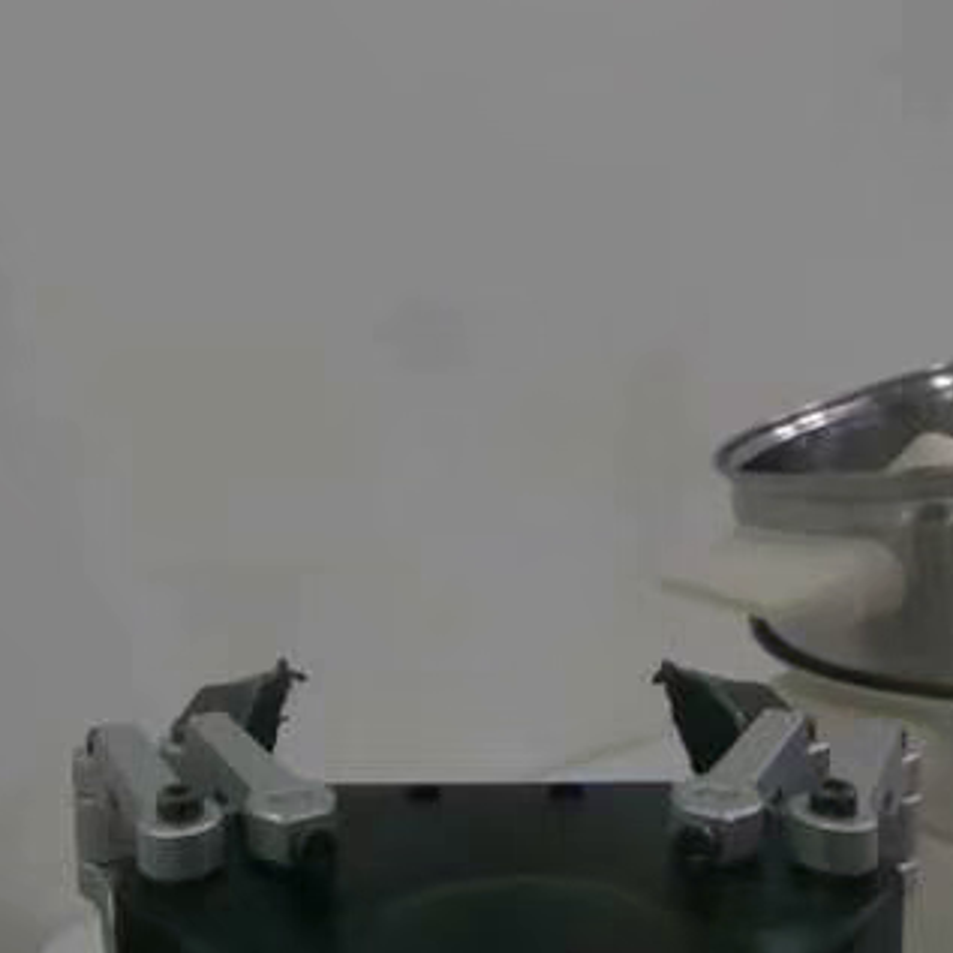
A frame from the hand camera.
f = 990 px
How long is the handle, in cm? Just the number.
8.2

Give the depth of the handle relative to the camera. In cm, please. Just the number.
30.7

